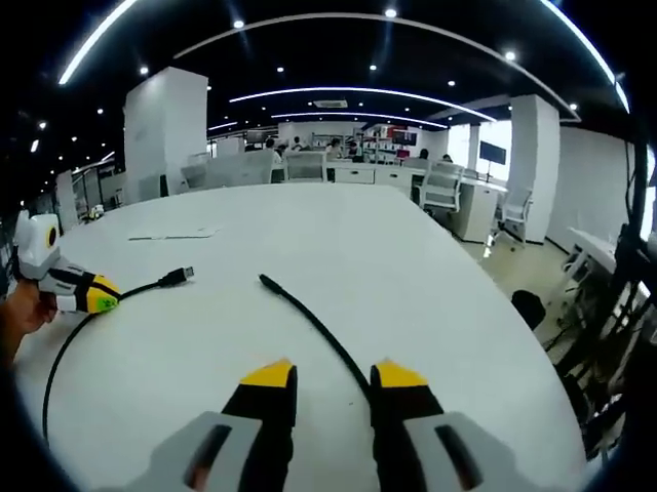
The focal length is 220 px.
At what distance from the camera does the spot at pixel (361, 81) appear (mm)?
About 3546 millimetres.
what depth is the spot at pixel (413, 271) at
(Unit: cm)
About 25.7 centimetres.
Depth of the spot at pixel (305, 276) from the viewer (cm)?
About 24.5 centimetres.
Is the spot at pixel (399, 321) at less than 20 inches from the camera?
Yes.
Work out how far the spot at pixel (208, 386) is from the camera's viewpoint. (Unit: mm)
About 114 millimetres.
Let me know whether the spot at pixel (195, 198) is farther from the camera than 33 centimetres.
Yes.
